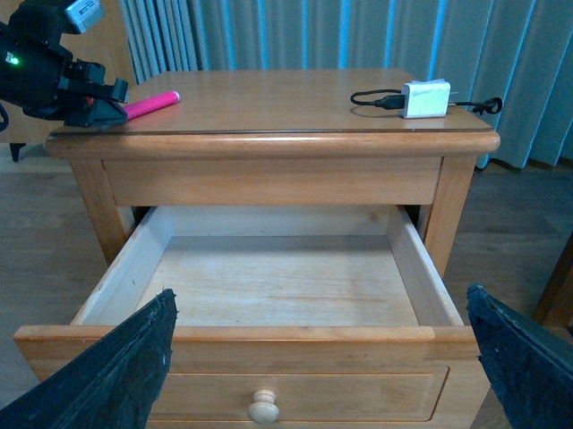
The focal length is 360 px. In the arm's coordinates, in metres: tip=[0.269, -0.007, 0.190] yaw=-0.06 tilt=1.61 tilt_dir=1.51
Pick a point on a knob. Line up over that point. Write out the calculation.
Knob: at (262, 407)
Spot straight below the gripper: below the image
Error right in the image: about -0.034 m
Error up in the image: about 0.099 m
Image right, in the arm's axes = (cos(yaw), sin(yaw)) = (cos(-0.06), sin(-0.06)) = (0.998, -0.060)
Image up, in the arm's axes = (-sin(yaw), cos(yaw)) = (0.060, 0.998)
Move = error right * image right + error up * image up = -0.034 * (0.998, -0.060) + 0.099 * (0.060, 0.998) = (-0.028, 0.101) m
New position = tip + move = (0.269, -0.007) + (-0.028, 0.101) = (0.241, 0.094) m
Length of the move = sqrt((-0.028)^2 + 0.101^2) = 0.105 m
Already lined up (within 0.02 m)? 0.105 >= 0.02, so no
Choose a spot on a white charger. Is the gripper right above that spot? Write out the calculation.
White charger: at (424, 98)
Spot straight below the gripper: below the image
Error right in the image: about 0.143 m
Error up in the image: about 0.327 m
Image right, in the arm's axes = (cos(yaw), sin(yaw)) = (cos(-0.06), sin(-0.06)) = (0.998, -0.060)
Image up, in the arm's axes = (-sin(yaw), cos(yaw)) = (0.060, 0.998)
Move = error right * image right + error up * image up = 0.143 * (0.998, -0.060) + 0.327 * (0.060, 0.998) = (0.162, 0.318) m
New position = tip + move = (0.269, -0.007) + (0.162, 0.318) = (0.431, 0.311) m
Length of the move = sqrt(0.162^2 + 0.318^2) = 0.357 m
Lined up (within 0.02 m)? 0.357 >= 0.02, so no
